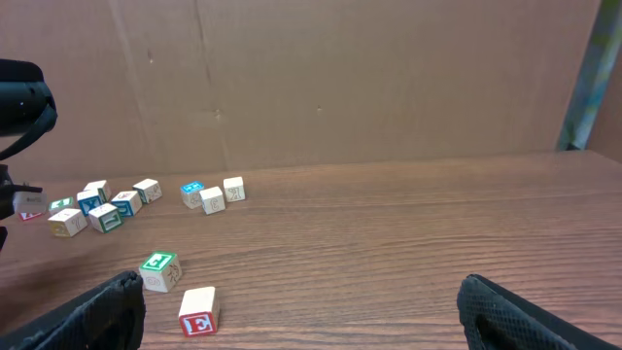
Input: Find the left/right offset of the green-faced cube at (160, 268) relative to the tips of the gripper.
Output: For the green-faced cube at (160, 268): 0.161 m left.
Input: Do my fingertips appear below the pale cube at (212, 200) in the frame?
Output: Yep.
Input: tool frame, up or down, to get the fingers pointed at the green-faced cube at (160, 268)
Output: In gripper coordinates, the vertical direction toward the green-faced cube at (160, 268) is down.
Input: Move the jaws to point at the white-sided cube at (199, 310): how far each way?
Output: Needs 0.100 m left and 0.161 m down to point at the white-sided cube at (199, 310).
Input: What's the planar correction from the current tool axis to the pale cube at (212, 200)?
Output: To center the pale cube at (212, 200) on the tool axis, the gripper moves 0.149 m left and 0.167 m down.
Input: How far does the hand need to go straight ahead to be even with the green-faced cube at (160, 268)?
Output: About 0.193 m along the axis.
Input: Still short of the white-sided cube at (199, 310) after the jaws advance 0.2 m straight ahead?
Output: nope
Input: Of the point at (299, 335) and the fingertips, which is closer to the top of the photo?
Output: The fingertips are closer to the top edge than the point at (299, 335).
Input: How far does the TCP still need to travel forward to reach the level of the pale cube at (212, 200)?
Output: Still 0.349 m.
